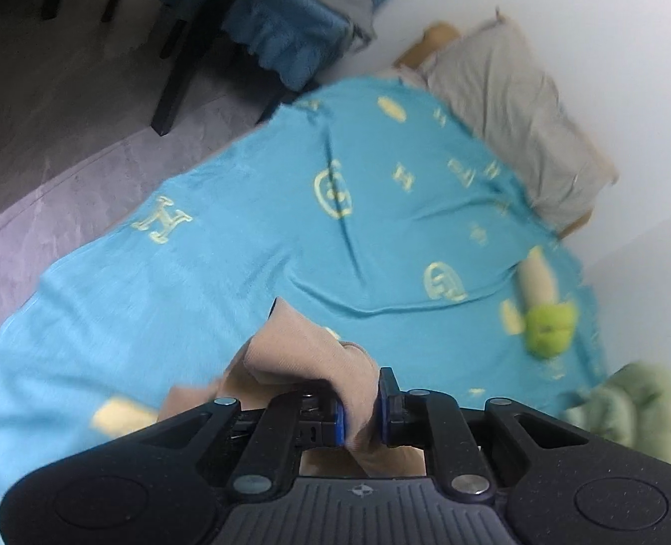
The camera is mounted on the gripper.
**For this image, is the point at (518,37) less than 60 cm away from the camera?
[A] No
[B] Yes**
A

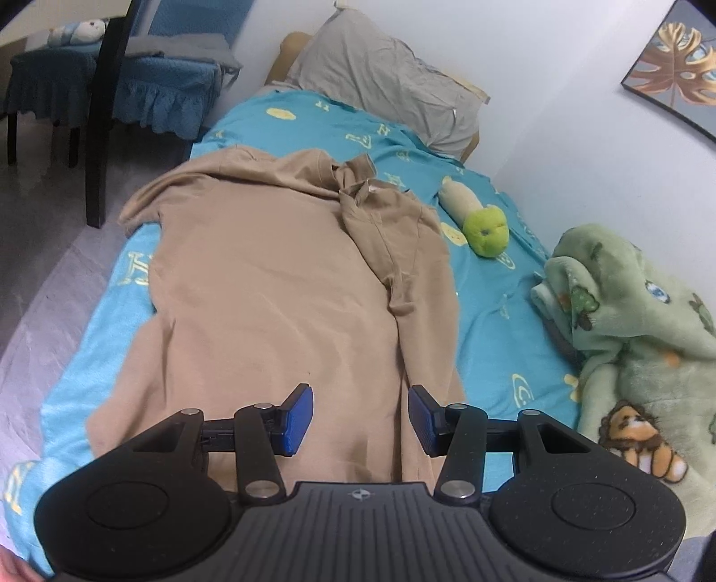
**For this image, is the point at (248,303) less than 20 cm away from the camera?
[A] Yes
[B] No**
B

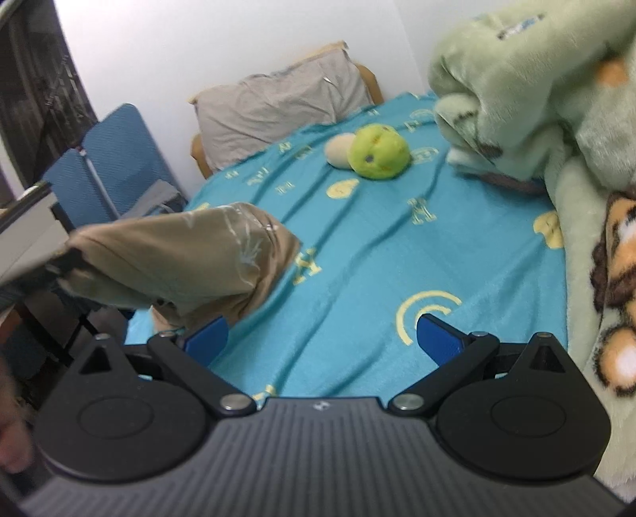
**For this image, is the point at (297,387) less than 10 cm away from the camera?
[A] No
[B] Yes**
A

